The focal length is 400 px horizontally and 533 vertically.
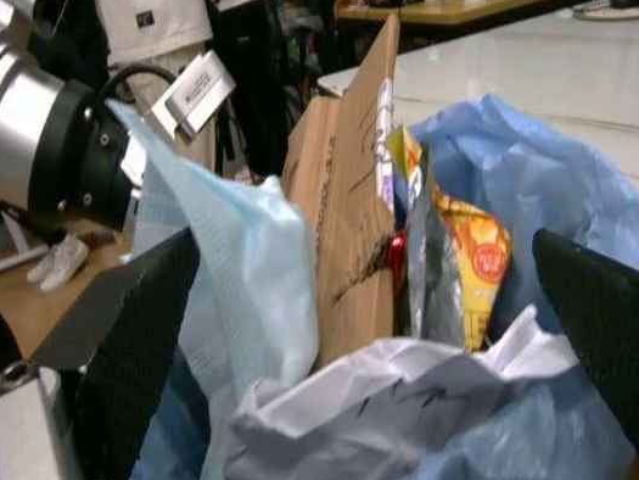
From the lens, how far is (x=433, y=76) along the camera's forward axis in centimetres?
66.4

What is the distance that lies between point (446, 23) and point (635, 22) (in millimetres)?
753

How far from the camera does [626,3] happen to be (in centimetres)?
78.1

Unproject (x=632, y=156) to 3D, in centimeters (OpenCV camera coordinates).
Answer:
(27.5, -5.5, 33.8)

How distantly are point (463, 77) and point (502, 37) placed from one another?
248 millimetres

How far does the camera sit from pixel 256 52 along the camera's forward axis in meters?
2.08

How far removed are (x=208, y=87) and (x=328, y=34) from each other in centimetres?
214.1

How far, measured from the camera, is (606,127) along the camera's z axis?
392mm

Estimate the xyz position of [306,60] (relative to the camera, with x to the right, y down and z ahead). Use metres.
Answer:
(-0.102, -1.076, 3.140)

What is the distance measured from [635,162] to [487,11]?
1217 mm

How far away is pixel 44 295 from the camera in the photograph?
6.784ft

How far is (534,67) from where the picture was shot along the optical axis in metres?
0.59

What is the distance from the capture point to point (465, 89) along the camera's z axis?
1.884 ft

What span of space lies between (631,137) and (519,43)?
42.1 cm

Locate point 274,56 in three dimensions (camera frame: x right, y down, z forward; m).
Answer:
(-0.238, -0.737, 2.109)

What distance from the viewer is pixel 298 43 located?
124.26 inches

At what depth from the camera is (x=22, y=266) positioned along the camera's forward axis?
7.907ft
